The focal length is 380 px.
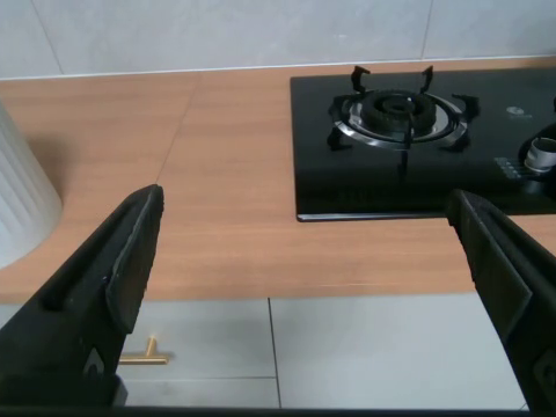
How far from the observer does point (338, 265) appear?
1.295 feet

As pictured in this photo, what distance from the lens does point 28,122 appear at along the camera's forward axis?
2.059ft

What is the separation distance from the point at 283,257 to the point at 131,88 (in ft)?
1.635

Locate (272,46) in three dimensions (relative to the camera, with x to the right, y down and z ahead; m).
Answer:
(-0.013, -0.355, 0.836)

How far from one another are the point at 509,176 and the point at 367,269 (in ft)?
0.830

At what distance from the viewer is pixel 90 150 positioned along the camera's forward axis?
56.2 cm

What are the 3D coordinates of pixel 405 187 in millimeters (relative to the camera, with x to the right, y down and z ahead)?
(159, -27, 478)

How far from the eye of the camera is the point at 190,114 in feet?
2.078

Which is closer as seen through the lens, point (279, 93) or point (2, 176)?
point (2, 176)

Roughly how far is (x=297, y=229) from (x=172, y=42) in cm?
60.4

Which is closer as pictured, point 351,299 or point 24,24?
point 351,299

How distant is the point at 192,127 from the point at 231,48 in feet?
1.072

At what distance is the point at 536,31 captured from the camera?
2.726 feet

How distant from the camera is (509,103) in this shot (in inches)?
24.45

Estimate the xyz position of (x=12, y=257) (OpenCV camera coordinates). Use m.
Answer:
(-0.299, 0.055, 0.428)

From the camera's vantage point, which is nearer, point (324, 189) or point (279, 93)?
point (324, 189)

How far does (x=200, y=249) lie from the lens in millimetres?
409

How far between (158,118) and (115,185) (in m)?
0.176

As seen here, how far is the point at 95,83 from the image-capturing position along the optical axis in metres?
0.734

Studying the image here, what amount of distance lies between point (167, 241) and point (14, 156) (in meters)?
0.189

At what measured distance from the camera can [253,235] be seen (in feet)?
1.385
